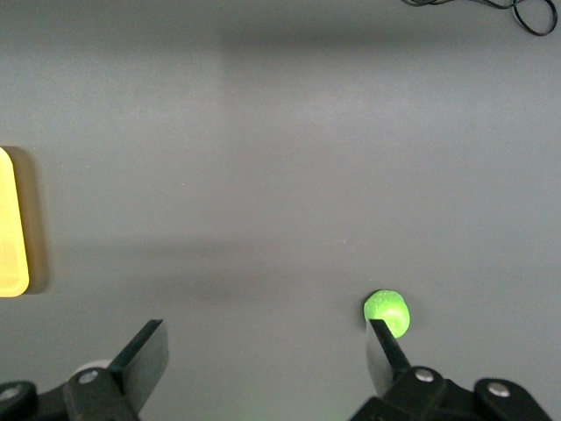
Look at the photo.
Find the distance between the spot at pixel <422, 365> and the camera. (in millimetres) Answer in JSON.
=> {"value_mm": 629}
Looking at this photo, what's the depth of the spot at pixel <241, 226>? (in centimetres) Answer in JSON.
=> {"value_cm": 58.5}
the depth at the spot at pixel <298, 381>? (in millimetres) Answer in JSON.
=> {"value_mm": 640}
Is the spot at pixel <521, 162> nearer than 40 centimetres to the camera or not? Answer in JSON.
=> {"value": false}
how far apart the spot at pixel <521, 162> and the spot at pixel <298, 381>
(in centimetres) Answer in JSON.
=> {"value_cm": 55.1}
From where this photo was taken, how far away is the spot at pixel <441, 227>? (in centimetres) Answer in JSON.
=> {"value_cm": 58.0}
